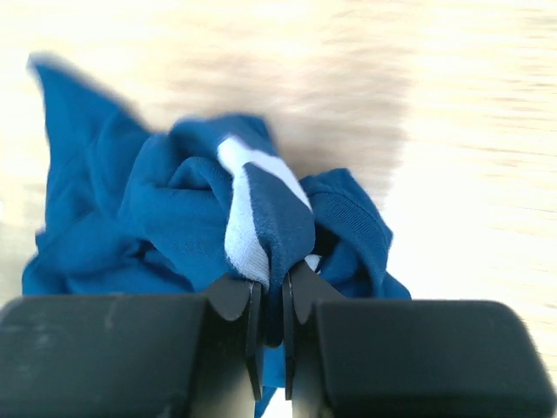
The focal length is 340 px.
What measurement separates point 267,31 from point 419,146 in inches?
5.34

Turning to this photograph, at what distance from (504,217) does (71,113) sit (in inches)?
13.10

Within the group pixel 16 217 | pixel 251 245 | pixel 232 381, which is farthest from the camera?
pixel 16 217

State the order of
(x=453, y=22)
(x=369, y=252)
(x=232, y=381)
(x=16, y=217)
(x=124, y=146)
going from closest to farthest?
(x=232, y=381)
(x=369, y=252)
(x=453, y=22)
(x=124, y=146)
(x=16, y=217)

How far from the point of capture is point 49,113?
0.882ft

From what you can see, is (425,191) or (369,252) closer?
(369,252)

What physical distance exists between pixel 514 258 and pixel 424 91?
0.135 metres

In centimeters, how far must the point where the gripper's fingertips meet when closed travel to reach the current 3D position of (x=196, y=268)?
5.7

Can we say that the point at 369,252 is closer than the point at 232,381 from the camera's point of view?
No

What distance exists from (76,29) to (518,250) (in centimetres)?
36.8

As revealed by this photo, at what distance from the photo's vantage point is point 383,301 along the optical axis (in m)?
0.035

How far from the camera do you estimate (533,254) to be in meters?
0.238

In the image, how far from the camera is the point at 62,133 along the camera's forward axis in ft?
0.878

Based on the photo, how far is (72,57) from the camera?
265 mm

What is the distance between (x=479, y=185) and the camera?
236 millimetres

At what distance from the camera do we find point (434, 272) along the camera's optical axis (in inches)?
9.79

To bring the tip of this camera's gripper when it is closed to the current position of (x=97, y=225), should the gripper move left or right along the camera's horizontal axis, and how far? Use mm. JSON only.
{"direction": "left", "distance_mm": 132}

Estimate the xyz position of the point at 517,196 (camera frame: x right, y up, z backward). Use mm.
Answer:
(165, 9, -234)

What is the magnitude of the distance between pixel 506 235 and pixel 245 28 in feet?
0.778

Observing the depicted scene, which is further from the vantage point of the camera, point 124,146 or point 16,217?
point 16,217

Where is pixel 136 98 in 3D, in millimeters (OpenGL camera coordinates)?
(-111, 85, -262)

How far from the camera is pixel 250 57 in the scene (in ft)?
0.808

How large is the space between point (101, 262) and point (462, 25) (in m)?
0.303

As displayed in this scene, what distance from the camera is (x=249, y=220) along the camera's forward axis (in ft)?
0.358

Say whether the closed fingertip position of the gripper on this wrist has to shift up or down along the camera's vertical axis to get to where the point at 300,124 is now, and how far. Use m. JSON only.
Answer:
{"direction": "up", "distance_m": 0.079}

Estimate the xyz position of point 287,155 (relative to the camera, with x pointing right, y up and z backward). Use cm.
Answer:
(0.6, 3.9, -25.2)

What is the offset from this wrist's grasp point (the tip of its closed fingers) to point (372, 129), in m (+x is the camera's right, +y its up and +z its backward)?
(0.069, 0.074, -0.092)
